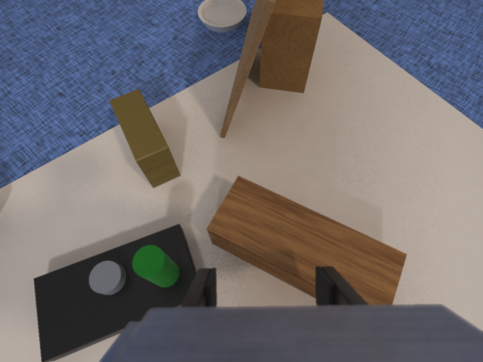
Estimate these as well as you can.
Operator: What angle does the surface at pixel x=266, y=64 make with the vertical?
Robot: 0°
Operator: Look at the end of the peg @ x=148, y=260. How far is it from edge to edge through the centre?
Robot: 1.7 cm
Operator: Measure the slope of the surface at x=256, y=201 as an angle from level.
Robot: 0°
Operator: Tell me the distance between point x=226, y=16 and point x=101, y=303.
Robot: 30.2 cm
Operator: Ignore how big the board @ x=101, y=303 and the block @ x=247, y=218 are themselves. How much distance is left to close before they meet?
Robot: 1.7 cm
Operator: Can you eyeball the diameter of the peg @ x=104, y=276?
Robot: 2.0 cm
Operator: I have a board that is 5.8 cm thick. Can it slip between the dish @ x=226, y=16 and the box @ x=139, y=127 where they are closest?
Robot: yes
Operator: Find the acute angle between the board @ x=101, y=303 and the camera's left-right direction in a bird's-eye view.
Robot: 22°
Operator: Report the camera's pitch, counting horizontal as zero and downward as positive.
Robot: 64°
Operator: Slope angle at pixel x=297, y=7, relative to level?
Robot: 0°
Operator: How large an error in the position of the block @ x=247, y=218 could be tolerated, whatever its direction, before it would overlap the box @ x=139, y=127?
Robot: 5.1 cm
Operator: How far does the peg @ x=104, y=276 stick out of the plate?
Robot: 0.9 cm
